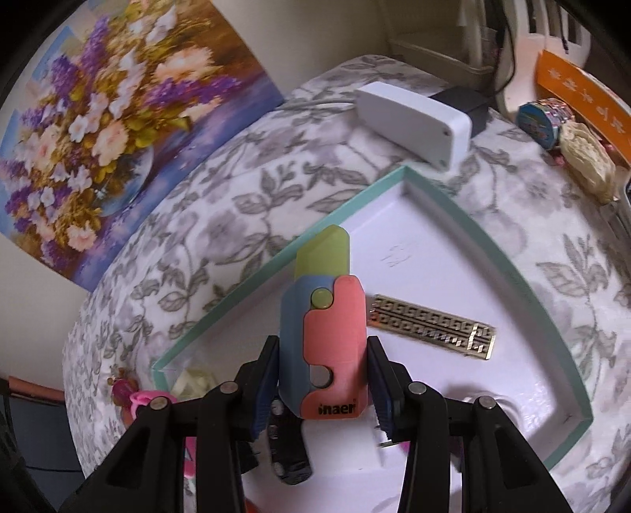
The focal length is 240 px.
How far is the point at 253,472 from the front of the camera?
149 millimetres

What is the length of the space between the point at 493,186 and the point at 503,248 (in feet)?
0.186

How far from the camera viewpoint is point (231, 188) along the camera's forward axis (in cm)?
25.8

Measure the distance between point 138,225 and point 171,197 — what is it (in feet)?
0.333

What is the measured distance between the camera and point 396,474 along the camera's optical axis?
0.117m

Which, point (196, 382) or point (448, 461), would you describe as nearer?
point (448, 461)

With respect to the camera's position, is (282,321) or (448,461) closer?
(448,461)

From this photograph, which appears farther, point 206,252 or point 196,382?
point 206,252

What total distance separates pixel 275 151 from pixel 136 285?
274 mm

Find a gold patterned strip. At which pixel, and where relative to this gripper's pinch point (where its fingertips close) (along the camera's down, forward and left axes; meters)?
[431,326], offset (-0.008, -0.001, -0.063)

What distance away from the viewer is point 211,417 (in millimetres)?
60

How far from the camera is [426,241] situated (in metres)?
0.160

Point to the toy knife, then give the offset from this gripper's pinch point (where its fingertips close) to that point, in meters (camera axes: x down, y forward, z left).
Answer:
[323,331], offset (-0.013, -0.023, -0.001)

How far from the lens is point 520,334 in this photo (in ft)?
0.381

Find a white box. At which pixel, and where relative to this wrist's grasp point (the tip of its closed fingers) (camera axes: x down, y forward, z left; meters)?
(414, 117), offset (-0.164, 0.023, -0.074)

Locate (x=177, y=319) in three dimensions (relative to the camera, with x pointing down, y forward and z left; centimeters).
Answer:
(4.5, 23.1, 15.6)

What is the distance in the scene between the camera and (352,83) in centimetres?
25.7

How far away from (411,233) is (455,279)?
0.046 m

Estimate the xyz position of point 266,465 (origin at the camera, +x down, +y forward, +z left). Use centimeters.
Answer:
(15.0, 14.8, 4.3)

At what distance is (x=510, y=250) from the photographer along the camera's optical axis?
0.446 feet
